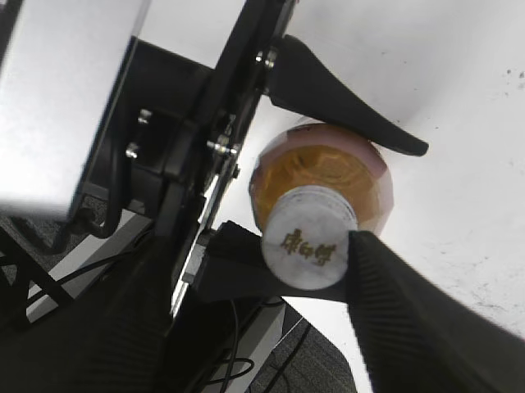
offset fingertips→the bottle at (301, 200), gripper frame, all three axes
right 1.3cm, up 1.6cm, forward 1.1cm

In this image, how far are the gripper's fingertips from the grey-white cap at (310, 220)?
2.0cm

